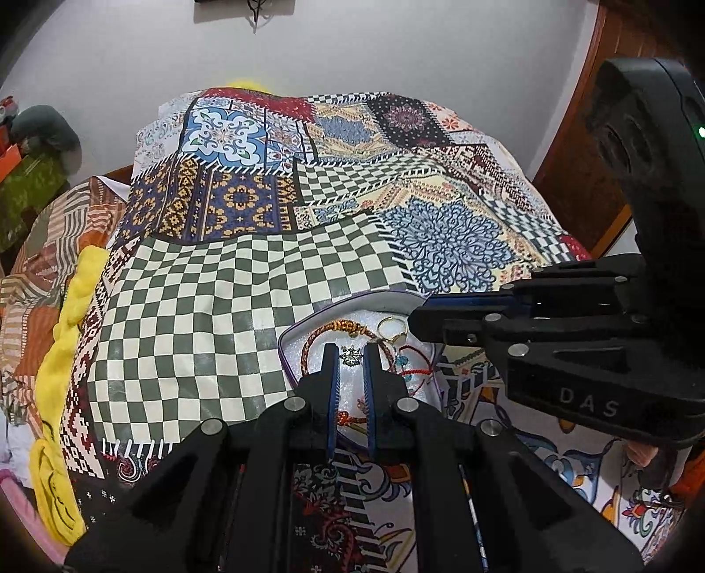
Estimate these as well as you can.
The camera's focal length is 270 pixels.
- Check which of the spot at pixel <239, 89> and the spot at pixel <309, 278> is farther from the camera.
- The spot at pixel <239, 89>
- Check which of the spot at pixel <197, 347> and the spot at pixel <349, 219> is farther from the camera.
- The spot at pixel <349, 219>
- Check which of the spot at pixel <239, 364> and the spot at pixel <239, 450> is farther from the camera.
- The spot at pixel <239, 364>
- distance camera the spot at pixel <510, 474>
Roughly is fine.
- Around 5 cm
